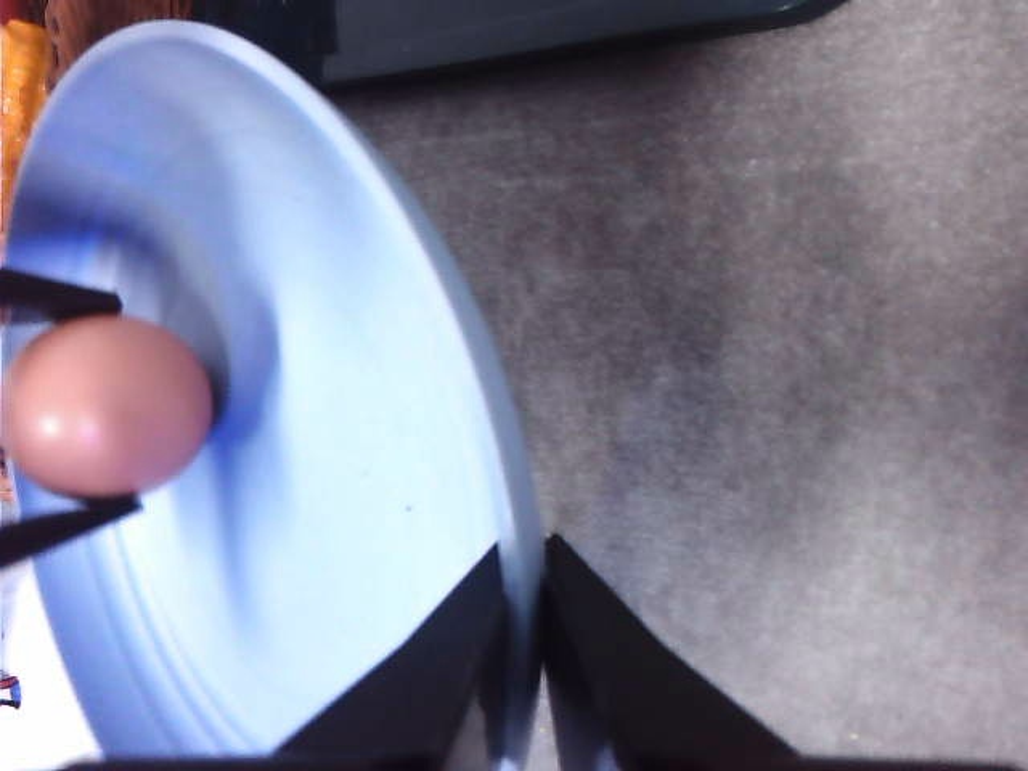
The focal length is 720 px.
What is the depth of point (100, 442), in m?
0.162
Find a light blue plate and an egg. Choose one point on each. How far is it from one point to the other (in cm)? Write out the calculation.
Light blue plate: at (190, 183), depth ~ 17.0 cm
Egg: at (108, 405), depth ~ 16.3 cm
Offset in the image plane ~ 5.4 cm
Depth offset = 17.0 - 16.3 = 0.7 cm
Straight-line distance = sqrt(offset in the image plane**2 + depth offset**2) = sqrt(5.4**2 + 0.7**2) = 5.4 cm
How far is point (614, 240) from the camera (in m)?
0.190
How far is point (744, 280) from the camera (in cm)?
17.0
